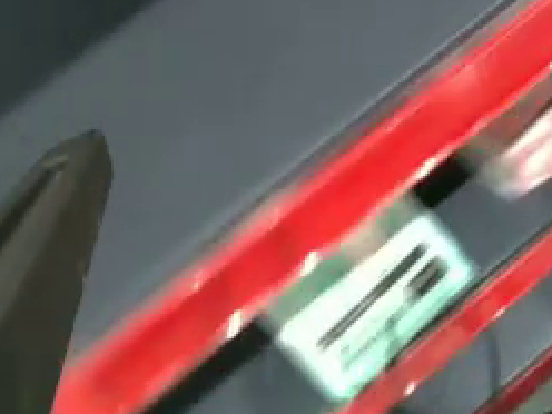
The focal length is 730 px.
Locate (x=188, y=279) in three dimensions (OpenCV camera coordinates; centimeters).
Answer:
(-4.0, 3.4, 34.3)

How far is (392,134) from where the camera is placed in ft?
1.140

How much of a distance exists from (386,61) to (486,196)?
421 mm

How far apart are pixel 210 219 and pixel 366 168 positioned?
7.8cm

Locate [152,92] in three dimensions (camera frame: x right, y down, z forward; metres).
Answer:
(-0.062, -0.058, 0.381)

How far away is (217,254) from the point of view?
0.343m

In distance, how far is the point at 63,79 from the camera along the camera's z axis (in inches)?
15.74

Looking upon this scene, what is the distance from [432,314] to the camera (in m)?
0.680

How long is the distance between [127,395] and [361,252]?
0.354 m

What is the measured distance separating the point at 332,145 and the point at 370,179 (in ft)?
0.085

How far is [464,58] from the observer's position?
1.127 feet

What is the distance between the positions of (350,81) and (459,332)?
1.377ft

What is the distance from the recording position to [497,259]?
719 mm

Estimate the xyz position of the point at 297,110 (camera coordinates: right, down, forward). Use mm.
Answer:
(11, -46, 355)

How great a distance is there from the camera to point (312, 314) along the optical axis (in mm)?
665

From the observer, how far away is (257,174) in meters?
0.348

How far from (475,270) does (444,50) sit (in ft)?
1.357

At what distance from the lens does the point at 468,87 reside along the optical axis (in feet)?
1.155

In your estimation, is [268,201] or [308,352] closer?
[268,201]
